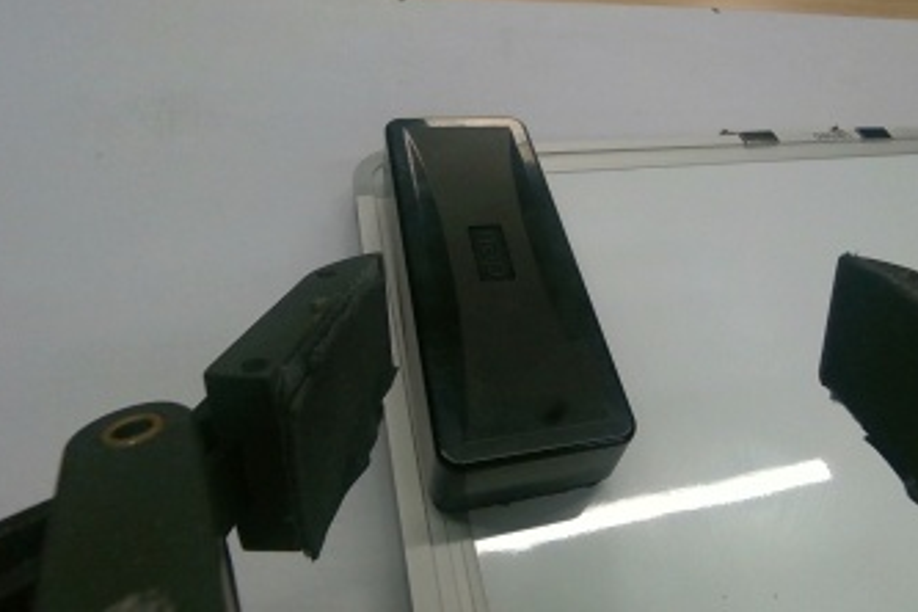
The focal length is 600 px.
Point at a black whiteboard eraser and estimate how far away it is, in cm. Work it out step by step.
Location: (500, 293)
Edge pixels: (415, 316), (588, 296)
Size in pixels = √((588 - 415)² + (316 - 296)²) = 174 px
Real size ≈ 4.8 cm
Depth = focal length · real size / size in pixels = 600 · 4.8 / 174 = 16.6 cm
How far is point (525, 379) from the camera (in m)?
0.151
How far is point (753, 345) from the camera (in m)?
0.214
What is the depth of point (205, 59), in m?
0.266
